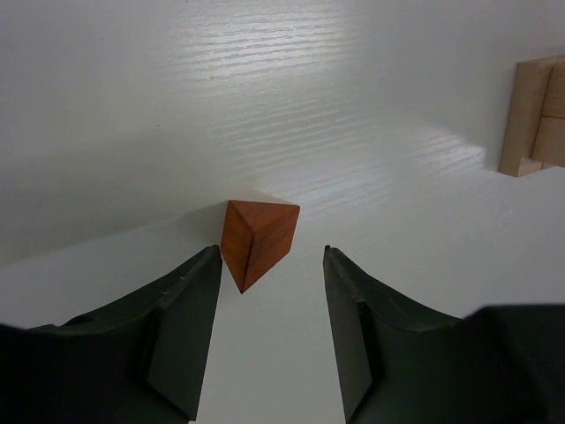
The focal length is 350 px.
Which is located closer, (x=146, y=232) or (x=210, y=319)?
(x=210, y=319)

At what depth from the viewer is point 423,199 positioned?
0.753 ft

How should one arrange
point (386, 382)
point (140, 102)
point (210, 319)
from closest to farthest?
point (386, 382) < point (210, 319) < point (140, 102)

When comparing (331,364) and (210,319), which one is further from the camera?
(331,364)

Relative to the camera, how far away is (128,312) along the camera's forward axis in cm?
7.9

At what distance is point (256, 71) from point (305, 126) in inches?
1.47

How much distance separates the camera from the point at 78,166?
0.479 feet

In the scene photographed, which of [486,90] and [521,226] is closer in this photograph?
[486,90]

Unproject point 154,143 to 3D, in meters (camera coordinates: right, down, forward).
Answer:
(-0.059, -0.031, 0.154)

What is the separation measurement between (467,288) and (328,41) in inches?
9.05

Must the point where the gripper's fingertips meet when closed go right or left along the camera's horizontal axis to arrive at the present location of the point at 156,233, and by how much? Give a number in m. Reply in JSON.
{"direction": "left", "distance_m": 0.057}

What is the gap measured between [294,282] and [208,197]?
78 millimetres

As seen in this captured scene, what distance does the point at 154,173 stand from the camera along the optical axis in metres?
0.159

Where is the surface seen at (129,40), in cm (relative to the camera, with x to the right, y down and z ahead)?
(-6.2, -6.9, 13.7)

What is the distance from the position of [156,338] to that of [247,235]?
8.2 cm

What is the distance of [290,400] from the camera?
25.3 centimetres

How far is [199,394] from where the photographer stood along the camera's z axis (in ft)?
0.364

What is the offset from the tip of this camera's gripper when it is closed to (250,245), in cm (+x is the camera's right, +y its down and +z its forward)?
(-0.9, -0.4, 0.1)

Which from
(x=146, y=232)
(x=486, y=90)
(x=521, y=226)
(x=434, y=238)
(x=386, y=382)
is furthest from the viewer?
(x=521, y=226)

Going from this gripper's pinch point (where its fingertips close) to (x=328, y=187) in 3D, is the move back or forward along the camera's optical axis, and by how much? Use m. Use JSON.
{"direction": "forward", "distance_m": 0.049}

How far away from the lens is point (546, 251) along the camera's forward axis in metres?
0.314

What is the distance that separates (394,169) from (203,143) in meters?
0.116

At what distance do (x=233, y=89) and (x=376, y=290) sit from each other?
112 mm

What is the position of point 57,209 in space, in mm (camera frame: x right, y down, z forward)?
(-99, -1, 149)

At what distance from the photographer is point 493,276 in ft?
0.965

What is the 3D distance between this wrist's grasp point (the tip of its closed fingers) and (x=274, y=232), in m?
0.021

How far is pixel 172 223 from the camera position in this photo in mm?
171
